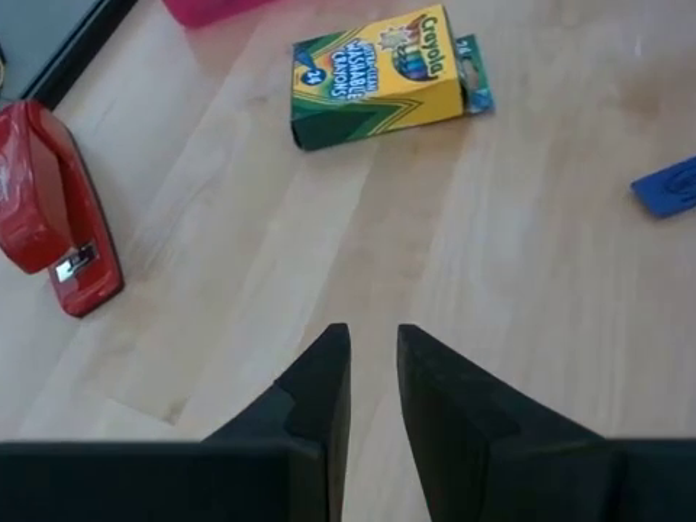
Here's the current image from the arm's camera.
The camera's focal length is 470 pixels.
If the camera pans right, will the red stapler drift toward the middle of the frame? No.
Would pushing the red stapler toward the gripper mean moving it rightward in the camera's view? Yes.
